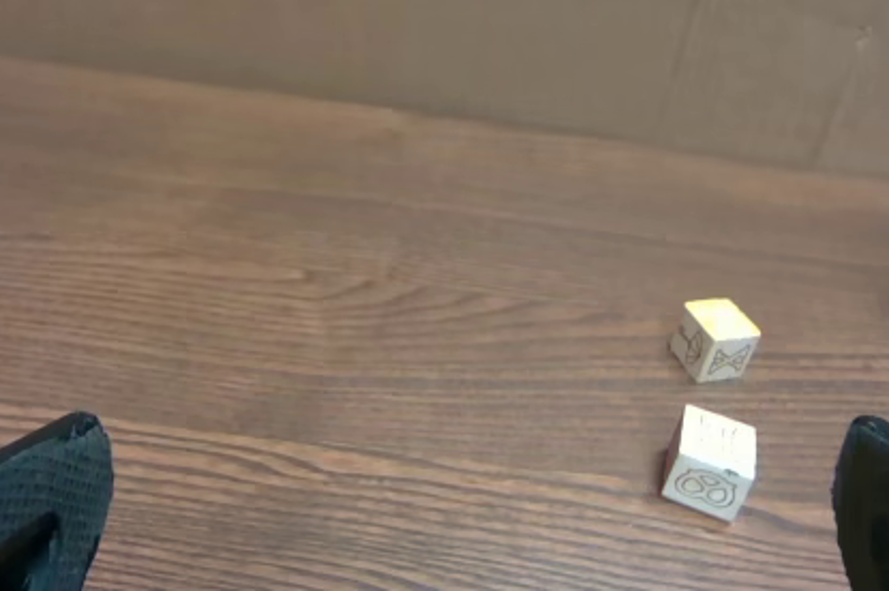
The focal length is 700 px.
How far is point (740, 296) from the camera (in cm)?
43.6
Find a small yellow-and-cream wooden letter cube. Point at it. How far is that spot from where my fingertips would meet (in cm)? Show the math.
Where the fingertips would meet: at (456, 453), depth: about 9.5 cm
Small yellow-and-cream wooden letter cube: at (714, 341), depth: about 34.9 cm
Forward = object depth - fingertip depth = 34.9 - 9.5 = 25.4 cm
Right of the fingertips: about 12.7 cm
Down from the fingertips: about 3.4 cm
Distance = sqrt(forward^2 + right^2 + down^2) = sqrt(25.4^2 + 12.7^2 + 3.4^2) = 28.6 cm
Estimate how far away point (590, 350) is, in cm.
37.5
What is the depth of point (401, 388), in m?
0.332
